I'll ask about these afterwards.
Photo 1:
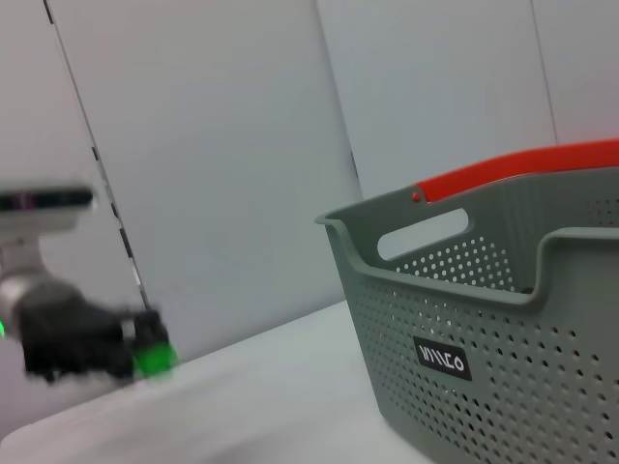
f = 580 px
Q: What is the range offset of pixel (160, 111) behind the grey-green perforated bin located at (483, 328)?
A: 504 millimetres.
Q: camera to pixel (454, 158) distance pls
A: 772 millimetres.
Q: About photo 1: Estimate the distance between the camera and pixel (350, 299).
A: 508 millimetres.
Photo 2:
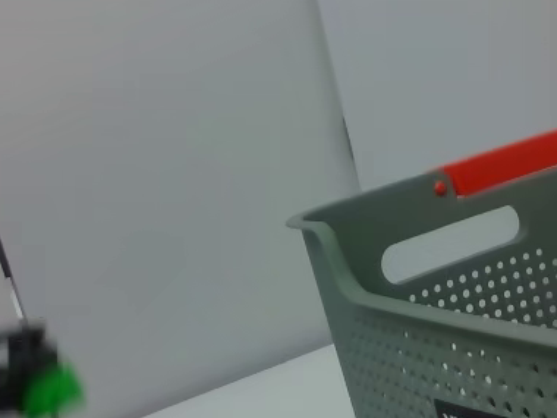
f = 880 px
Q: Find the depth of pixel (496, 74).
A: 761 millimetres.
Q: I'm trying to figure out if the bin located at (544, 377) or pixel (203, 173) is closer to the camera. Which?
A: The bin located at (544, 377).
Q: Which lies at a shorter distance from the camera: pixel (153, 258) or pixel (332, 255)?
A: Pixel (332, 255).
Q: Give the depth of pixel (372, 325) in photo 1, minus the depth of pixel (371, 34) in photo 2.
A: -400 millimetres.
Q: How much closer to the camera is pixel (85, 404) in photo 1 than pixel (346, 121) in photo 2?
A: 137 millimetres.
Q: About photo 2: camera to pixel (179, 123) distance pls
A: 891 millimetres.
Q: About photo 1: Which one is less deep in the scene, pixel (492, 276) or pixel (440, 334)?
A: Pixel (440, 334).
